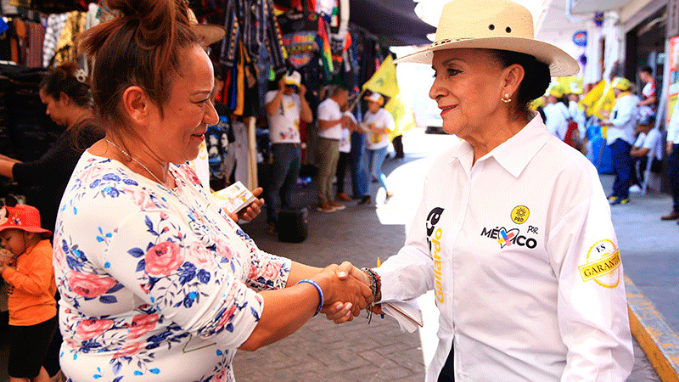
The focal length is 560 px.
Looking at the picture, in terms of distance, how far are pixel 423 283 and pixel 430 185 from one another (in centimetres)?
42

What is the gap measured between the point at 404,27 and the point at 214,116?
11.1 metres

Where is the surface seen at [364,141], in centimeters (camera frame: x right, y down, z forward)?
(50, -100, 1120)

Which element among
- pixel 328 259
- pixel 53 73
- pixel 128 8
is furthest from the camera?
pixel 328 259

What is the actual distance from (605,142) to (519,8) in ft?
46.2

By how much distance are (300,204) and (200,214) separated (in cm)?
923

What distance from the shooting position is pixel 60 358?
1668mm

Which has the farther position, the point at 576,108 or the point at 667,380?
the point at 576,108

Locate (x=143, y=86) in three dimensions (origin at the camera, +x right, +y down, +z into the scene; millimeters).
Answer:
(-547, -292, 1553)

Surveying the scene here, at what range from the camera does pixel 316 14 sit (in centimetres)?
814

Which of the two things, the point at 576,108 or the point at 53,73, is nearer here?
the point at 53,73

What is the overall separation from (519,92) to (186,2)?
124cm

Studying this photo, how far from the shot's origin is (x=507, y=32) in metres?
2.02

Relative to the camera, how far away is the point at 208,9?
6.50 m

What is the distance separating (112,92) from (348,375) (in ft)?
9.79

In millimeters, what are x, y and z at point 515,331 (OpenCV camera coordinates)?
(599, 478, 1896)

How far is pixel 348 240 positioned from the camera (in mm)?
8031

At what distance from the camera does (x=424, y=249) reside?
2342mm

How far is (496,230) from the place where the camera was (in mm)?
1909

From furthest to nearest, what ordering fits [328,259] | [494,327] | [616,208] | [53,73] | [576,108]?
[576,108], [616,208], [328,259], [53,73], [494,327]

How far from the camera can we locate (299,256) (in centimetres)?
713

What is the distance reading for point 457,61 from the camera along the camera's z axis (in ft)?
6.95

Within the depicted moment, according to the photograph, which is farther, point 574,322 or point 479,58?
point 479,58
